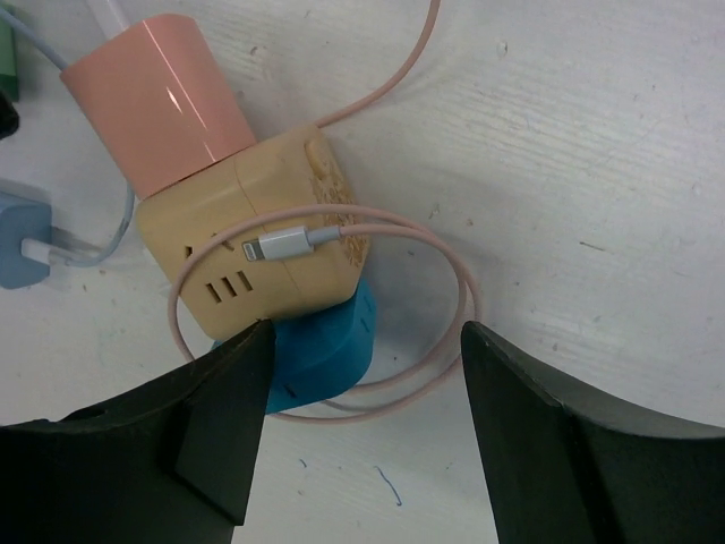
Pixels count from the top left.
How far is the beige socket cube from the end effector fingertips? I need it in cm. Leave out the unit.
5.8
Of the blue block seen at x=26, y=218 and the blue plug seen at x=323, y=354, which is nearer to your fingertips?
blue plug
